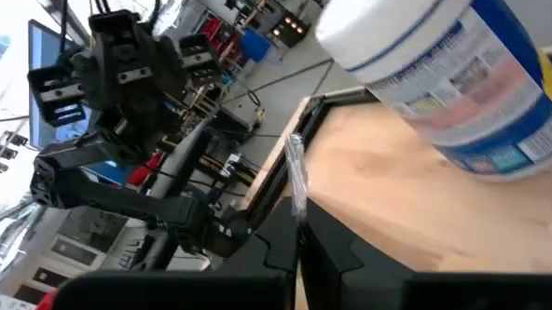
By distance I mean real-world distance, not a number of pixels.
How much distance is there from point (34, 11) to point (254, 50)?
3.444 meters

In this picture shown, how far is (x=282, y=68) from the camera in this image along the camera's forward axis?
15.856ft

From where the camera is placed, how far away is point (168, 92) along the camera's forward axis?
1.013 feet

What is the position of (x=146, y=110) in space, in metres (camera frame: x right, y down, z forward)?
(-0.142, -0.049, 0.328)

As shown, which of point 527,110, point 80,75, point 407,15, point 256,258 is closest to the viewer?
point 256,258

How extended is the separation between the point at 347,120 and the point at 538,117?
35.0 cm

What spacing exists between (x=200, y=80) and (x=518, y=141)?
29.6 centimetres

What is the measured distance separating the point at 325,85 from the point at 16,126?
14.850ft

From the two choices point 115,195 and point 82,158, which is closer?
point 82,158

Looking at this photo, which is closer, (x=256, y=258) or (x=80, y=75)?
(x=256, y=258)

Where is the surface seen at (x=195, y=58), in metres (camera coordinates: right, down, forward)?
(-0.090, -0.108, 0.335)

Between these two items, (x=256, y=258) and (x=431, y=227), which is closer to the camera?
(x=256, y=258)

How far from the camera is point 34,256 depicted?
4706 mm

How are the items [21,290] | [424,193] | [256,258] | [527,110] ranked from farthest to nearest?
[21,290] → [424,193] → [527,110] → [256,258]

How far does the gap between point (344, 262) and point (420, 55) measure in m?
0.181

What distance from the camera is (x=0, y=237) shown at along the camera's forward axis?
14.004 ft

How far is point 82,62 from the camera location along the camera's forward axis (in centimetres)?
27.5

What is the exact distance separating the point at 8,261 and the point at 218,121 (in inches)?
148.18

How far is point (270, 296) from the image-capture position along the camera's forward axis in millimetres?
35

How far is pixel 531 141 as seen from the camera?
9.23 inches

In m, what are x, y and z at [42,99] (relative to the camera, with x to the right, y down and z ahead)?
(-0.220, -0.053, 0.276)

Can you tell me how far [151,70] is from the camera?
0.291 m

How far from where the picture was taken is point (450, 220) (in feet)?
0.980
